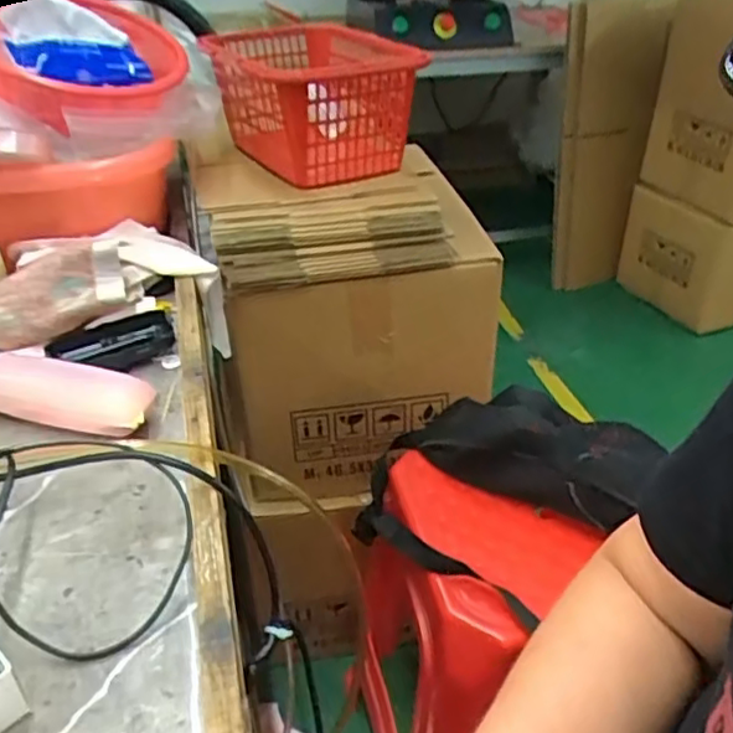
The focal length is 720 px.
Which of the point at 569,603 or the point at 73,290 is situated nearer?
the point at 569,603

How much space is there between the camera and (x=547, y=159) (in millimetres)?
2574

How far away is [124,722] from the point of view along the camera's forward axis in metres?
0.387

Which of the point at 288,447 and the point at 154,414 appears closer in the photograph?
the point at 154,414

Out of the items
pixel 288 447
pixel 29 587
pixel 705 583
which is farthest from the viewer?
pixel 288 447

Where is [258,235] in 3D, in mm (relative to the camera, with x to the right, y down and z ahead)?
(-111, -135, 744)

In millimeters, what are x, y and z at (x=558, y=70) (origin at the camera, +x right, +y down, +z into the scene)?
(638, -984, 2391)

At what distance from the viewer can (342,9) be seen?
5.573 feet

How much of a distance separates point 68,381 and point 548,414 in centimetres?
44.7

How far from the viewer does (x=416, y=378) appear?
0.879 meters

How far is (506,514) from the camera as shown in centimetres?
73.9

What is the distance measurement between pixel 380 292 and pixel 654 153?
4.360 feet

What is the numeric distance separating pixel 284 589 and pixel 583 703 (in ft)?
2.428

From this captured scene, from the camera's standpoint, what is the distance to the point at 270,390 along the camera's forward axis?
0.841m

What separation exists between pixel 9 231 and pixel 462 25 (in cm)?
136.4

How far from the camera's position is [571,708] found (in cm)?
31.6

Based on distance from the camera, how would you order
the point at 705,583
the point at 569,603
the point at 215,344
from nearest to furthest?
the point at 705,583
the point at 569,603
the point at 215,344

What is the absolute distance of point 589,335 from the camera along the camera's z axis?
1.862 m

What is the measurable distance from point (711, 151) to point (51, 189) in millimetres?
1502

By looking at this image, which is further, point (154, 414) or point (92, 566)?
point (154, 414)

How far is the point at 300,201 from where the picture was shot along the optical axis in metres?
0.779

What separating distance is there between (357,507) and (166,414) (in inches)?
16.51

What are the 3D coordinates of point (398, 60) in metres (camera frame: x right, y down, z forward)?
(0.033, -0.318, 0.749)
